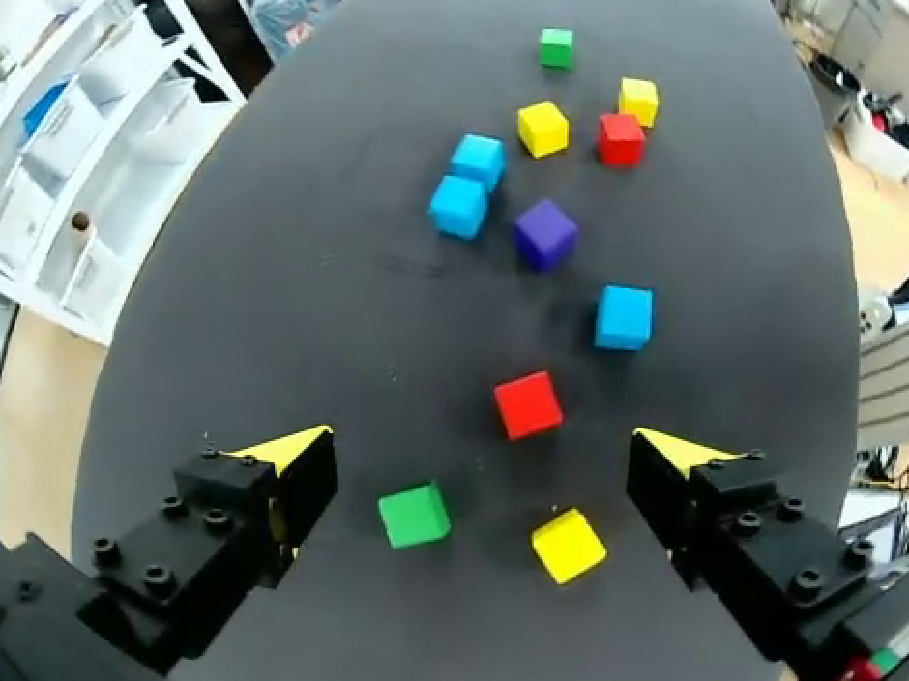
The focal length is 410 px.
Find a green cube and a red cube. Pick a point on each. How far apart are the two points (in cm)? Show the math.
Green cube: at (416, 519), depth ≈ 19.7 cm
Red cube: at (528, 403), depth ≈ 21.8 cm
Difference in the image plane ≈ 8.9 cm
Depth difference = 21.8 − 19.7 = 2.1 cm
Distance = √(difference in the image plane² + depth difference²) = √(8.9² + 2.1²) = 9.1 cm
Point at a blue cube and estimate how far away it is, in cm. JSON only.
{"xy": [623, 324], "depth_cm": 22.9}
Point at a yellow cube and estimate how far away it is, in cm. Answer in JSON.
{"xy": [567, 546], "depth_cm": 18.2}
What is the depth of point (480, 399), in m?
0.250
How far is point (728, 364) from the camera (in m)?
0.237
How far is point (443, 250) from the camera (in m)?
0.297
